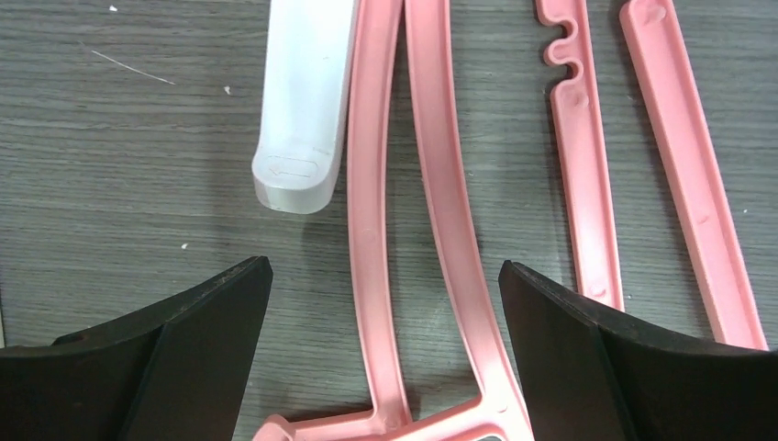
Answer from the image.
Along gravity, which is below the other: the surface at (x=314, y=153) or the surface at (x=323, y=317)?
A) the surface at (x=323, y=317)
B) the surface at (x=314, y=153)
A
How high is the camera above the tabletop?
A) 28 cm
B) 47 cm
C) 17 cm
C
